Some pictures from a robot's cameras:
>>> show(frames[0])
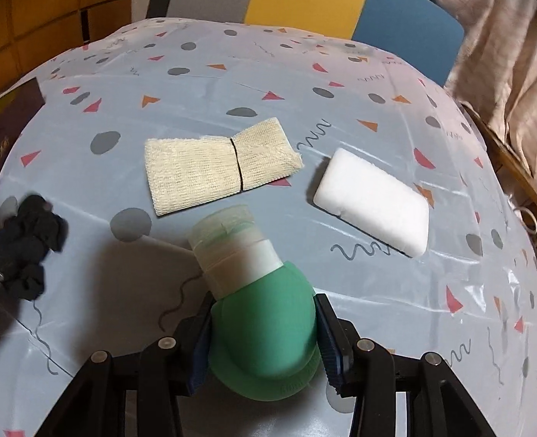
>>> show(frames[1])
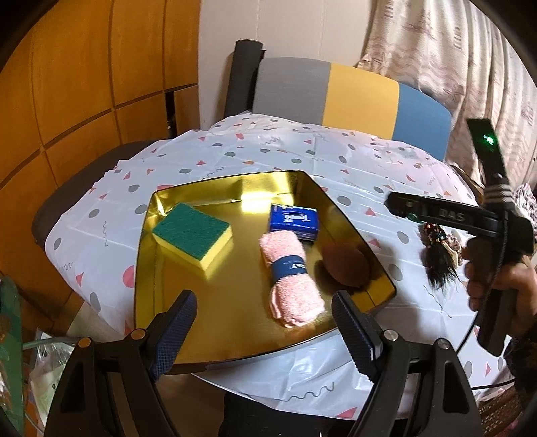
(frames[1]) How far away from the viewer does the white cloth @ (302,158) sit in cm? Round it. approx. 53 centimeters
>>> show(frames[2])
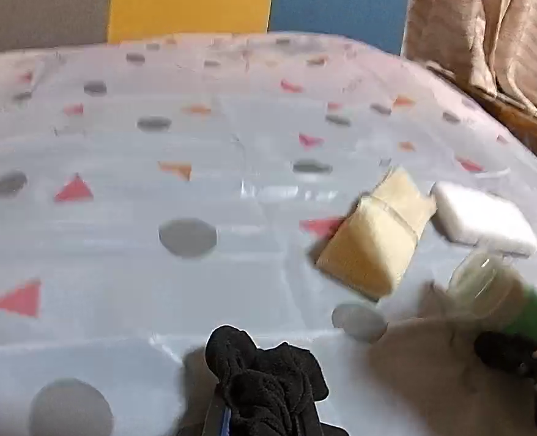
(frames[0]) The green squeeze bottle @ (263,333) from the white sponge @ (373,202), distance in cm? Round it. approx. 12 centimeters
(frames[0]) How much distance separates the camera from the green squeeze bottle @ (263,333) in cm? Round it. approx. 8 centimeters
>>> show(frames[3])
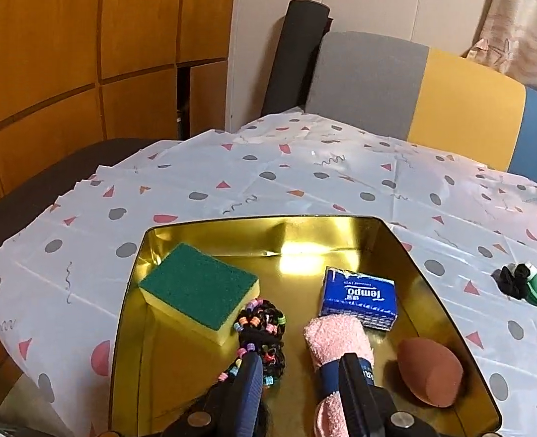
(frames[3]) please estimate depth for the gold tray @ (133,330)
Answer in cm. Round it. approx. 23 centimeters
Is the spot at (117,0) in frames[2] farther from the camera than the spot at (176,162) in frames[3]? yes
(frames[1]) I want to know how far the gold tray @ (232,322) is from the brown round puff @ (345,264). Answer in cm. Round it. approx. 15 centimeters
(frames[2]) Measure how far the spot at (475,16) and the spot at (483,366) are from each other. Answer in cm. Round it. approx. 115 centimeters
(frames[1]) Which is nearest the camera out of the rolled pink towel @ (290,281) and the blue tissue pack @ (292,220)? the rolled pink towel
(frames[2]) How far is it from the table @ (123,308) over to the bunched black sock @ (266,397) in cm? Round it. approx. 8 centimeters
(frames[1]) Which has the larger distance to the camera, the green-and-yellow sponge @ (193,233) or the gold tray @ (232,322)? the green-and-yellow sponge
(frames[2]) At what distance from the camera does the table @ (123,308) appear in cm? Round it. approx. 15 centimeters
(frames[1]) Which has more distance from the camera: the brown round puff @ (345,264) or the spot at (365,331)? the brown round puff @ (345,264)
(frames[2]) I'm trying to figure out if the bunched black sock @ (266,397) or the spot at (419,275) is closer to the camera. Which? the bunched black sock @ (266,397)
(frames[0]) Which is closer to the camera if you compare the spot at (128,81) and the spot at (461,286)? the spot at (461,286)
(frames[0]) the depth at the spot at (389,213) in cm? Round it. approx. 16 centimeters
